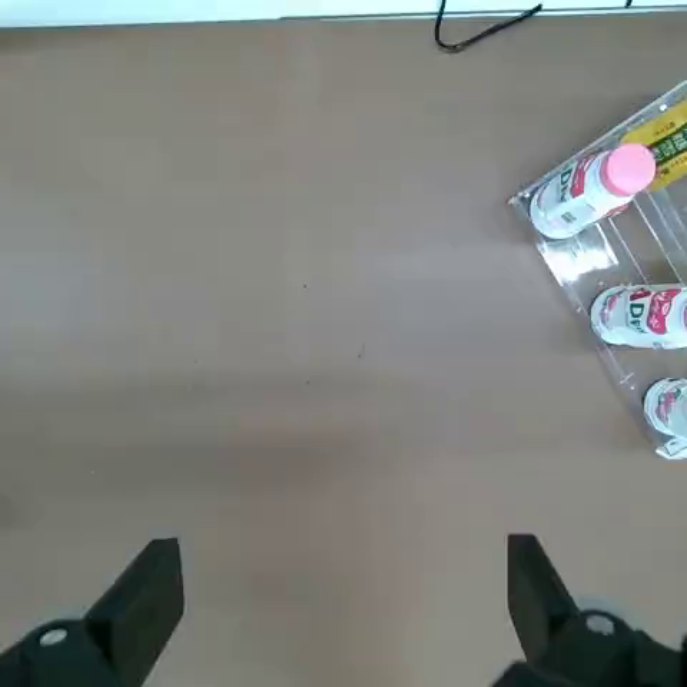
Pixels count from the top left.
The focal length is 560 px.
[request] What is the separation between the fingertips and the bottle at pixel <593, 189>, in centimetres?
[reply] about 40.9 centimetres
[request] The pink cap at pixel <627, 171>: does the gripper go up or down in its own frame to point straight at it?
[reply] up
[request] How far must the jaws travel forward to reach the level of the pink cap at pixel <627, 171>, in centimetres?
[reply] about 30.3 centimetres
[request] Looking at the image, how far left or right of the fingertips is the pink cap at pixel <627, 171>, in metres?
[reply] 0.204 metres right
